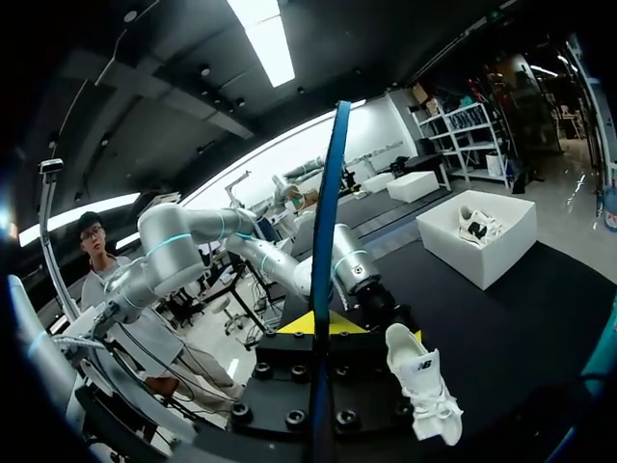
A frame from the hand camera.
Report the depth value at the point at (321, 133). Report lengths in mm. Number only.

4289

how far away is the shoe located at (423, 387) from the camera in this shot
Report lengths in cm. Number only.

22.4

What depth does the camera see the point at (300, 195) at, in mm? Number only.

4430

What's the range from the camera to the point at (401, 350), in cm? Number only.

33.1

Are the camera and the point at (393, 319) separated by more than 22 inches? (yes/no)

No.

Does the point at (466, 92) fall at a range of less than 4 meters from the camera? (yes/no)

Yes.

